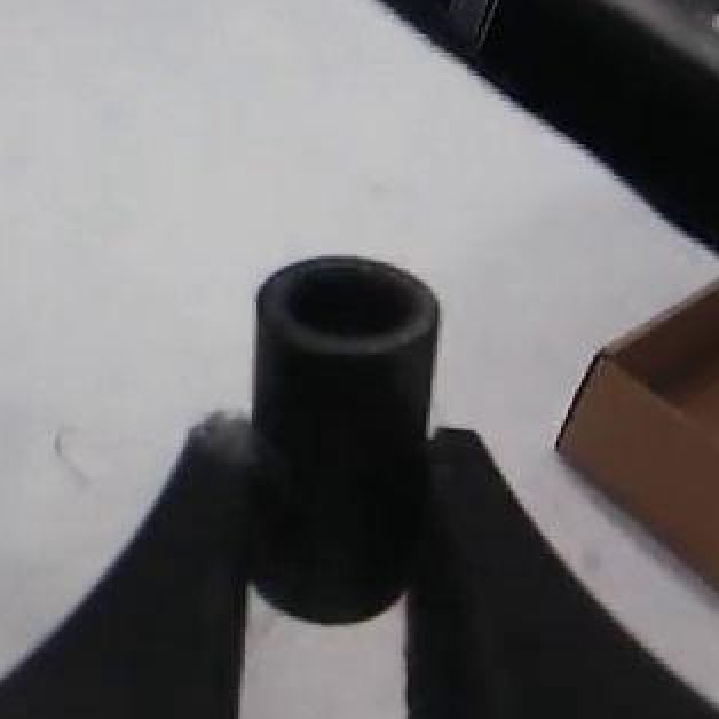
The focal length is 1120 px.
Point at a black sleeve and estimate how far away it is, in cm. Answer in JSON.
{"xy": [342, 433], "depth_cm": 10.4}
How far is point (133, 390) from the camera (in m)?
0.38
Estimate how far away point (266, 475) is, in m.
0.11
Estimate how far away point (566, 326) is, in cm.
47.0
